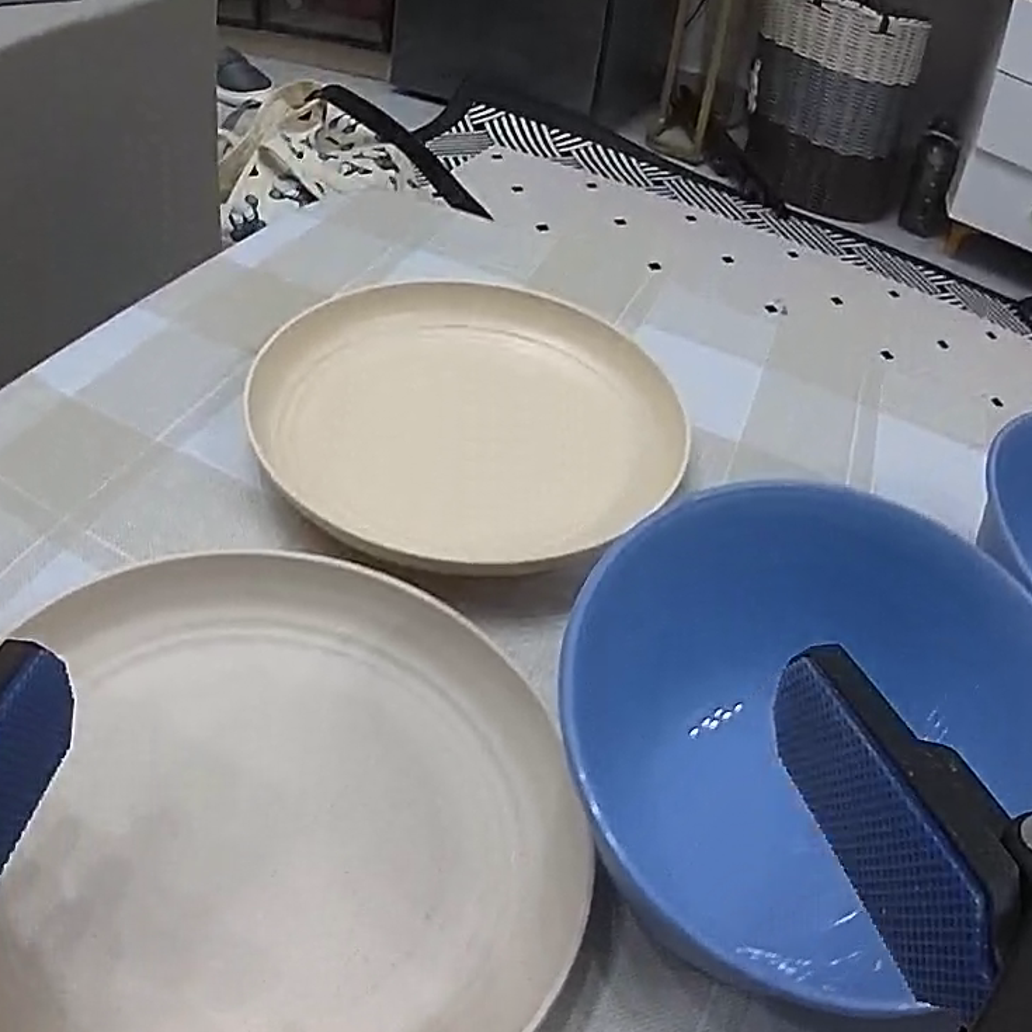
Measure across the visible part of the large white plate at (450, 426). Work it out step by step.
Actual span ≈ 19.4 cm
Edges: (247, 427), (687, 427)
Apparent span = 687 − 247 = 440 px
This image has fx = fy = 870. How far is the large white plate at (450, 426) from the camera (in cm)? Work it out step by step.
Depth = focal length × actual span / apparent span = 870 × 19.4 / 440 = 38.4 cm
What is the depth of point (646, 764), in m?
0.232
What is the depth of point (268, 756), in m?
0.256
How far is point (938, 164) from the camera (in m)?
1.437
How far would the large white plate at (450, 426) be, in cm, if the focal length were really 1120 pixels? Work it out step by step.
Depth = focal length × actual span / apparent span = 1120 × 19.4 / 440 = 49.4 cm
